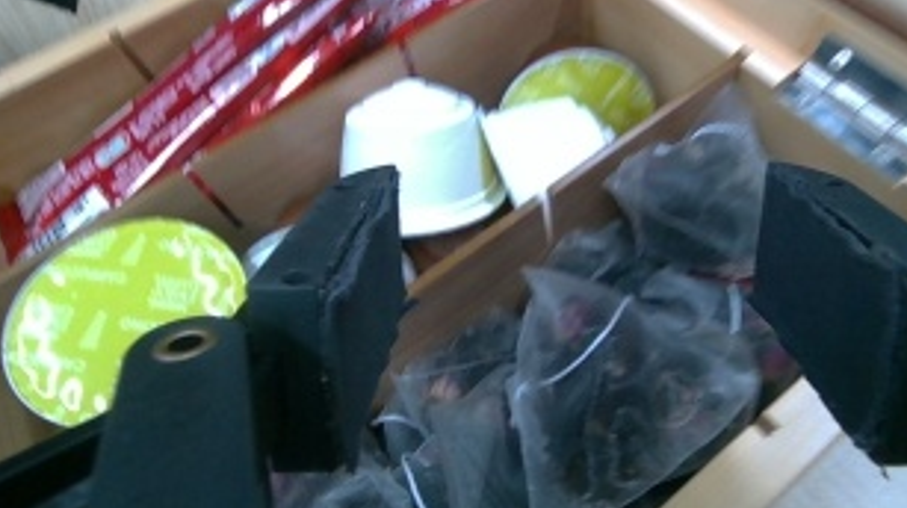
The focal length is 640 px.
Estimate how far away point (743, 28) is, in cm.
18.1
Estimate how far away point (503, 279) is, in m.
0.168
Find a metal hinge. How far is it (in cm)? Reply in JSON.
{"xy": [873, 113], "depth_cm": 16.2}
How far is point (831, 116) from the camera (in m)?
0.165
